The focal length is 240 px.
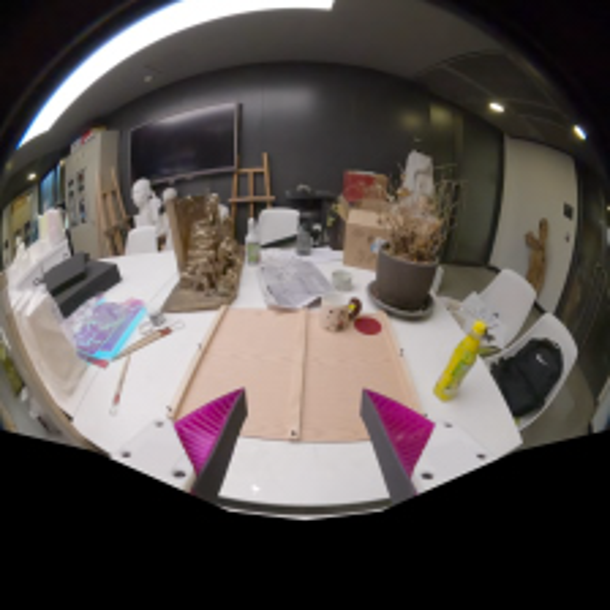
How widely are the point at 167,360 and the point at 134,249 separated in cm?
178.2

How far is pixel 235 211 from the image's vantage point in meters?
2.588

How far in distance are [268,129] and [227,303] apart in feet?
7.670

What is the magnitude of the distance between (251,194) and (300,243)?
5.447 ft

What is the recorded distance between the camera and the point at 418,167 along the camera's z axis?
6.414ft

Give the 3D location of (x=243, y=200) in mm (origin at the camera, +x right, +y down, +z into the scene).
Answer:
(-695, -1172, 2443)

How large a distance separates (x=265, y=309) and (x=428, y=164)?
7.653 ft

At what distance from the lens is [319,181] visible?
246.3 cm

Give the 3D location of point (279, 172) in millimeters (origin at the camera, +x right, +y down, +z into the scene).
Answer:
(-297, -1482, 2391)

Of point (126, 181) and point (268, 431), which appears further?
point (126, 181)

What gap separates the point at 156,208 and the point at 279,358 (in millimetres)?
2622

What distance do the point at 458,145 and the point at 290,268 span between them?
3321mm

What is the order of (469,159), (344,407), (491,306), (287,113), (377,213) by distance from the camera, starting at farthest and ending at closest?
(469,159)
(287,113)
(491,306)
(377,213)
(344,407)

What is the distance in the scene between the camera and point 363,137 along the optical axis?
2199mm

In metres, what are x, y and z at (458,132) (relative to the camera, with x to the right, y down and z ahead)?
(2.222, -2.494, 2.132)

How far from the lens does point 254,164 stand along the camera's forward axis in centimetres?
231.8

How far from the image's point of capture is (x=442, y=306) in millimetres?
866

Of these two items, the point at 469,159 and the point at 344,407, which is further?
the point at 469,159

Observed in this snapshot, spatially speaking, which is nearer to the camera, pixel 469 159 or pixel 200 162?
pixel 200 162

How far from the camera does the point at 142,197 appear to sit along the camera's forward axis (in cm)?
196.4

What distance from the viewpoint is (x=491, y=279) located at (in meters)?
2.979

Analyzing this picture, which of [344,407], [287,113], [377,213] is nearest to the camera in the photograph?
[344,407]

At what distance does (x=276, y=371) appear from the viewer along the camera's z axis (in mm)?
580
